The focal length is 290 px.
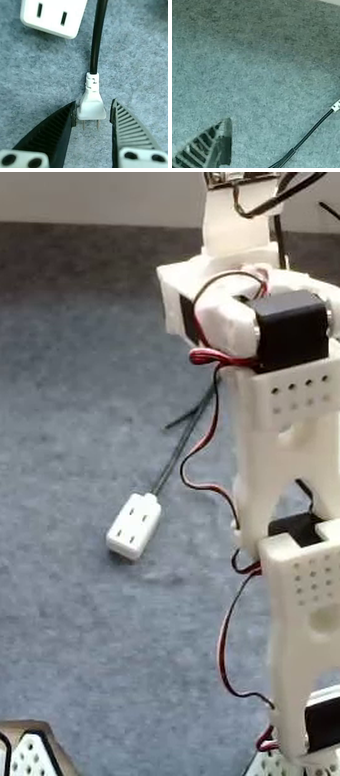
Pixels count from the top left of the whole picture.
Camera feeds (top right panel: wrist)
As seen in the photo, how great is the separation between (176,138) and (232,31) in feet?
0.49

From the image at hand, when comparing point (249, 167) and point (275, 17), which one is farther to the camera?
point (275, 17)

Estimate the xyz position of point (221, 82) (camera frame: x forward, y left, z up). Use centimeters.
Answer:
(34.2, 4.1, 0.2)

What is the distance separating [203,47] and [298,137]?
0.16 metres

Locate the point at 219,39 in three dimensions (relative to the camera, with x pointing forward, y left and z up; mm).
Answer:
(363, 47, 56)

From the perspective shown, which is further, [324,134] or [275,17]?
[275,17]

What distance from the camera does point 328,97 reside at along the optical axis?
337 mm

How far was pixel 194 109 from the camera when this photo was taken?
330mm

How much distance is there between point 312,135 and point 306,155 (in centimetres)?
2.3

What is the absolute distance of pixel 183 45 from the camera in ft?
1.18

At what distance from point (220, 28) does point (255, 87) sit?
94 millimetres

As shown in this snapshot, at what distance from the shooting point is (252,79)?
0.34 m

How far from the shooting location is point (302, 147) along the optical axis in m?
0.32

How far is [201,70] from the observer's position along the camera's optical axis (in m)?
0.35

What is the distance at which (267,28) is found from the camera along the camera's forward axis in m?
0.37

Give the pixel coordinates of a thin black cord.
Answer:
(284, 161)

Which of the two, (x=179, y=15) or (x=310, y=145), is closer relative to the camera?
(x=310, y=145)

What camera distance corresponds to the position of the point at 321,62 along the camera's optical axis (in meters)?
0.35
